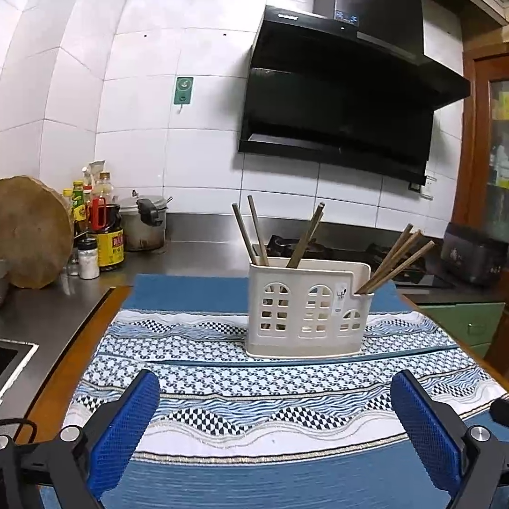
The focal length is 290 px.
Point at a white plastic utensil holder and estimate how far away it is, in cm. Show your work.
Pixel: (303, 311)
Edges: (248, 306), (368, 312)
Size in pixels = √((368 − 248)² + (312 − 306)²) = 120 px
Actual size ≈ 18.7 cm
Distance from the camera = focal length × actual size ÷ size in pixels = 290 × 18.7 ÷ 120 = 45.2 cm
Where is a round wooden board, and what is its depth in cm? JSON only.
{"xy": [33, 208], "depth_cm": 50.6}
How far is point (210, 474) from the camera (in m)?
0.243
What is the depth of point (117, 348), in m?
0.404
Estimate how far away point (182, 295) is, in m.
0.606
